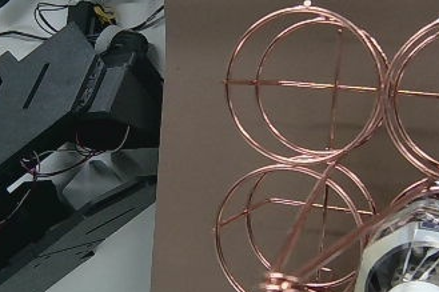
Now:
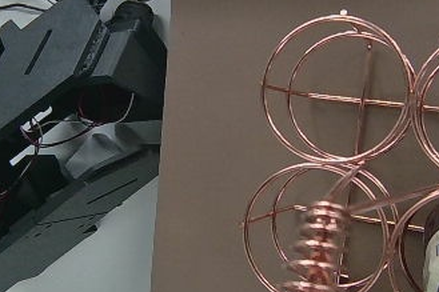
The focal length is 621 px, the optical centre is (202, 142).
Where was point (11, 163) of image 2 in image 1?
[8, 190]
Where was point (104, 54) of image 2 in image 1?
[101, 89]
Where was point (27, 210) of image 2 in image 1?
[25, 237]
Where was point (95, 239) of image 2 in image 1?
[93, 262]
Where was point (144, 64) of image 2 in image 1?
[140, 98]
